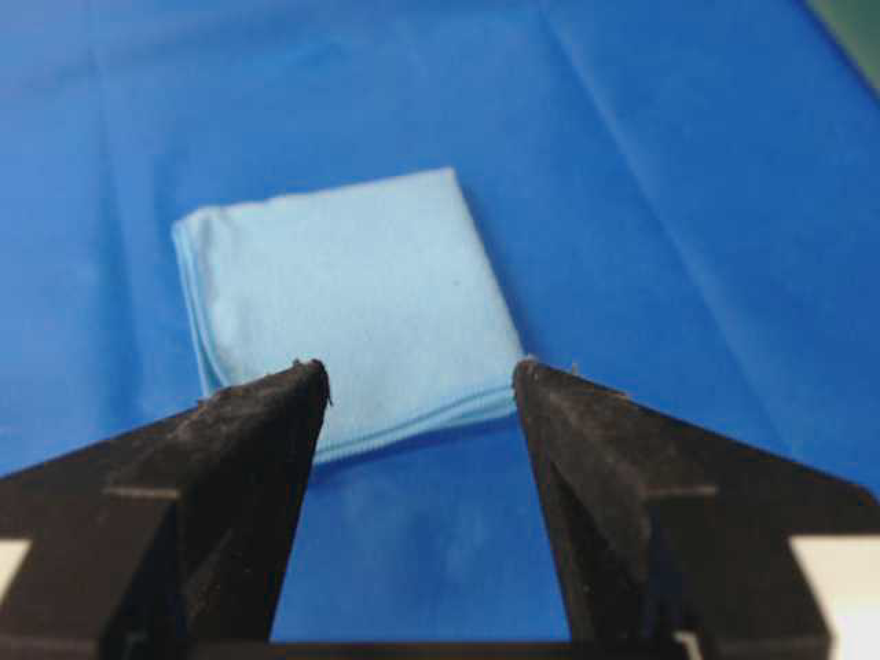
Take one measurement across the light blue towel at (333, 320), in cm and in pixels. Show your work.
Real size ≈ 14.4 cm
Edge pixels: (197, 347), (498, 288)
Size in the image = √((498 - 197)² + (347 - 288)²) = 307 px
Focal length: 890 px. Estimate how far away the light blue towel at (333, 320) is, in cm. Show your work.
Distance from the camera = focal length · real size / size in the image = 890 · 14.4 / 307 = 41.7 cm
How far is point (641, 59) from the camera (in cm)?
54.3
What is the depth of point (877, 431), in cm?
38.9
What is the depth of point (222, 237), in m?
0.445
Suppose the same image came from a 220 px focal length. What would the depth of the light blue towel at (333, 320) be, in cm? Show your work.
Distance from the camera = focal length · real size / size in the image = 220 · 14.4 / 307 = 10.3 cm
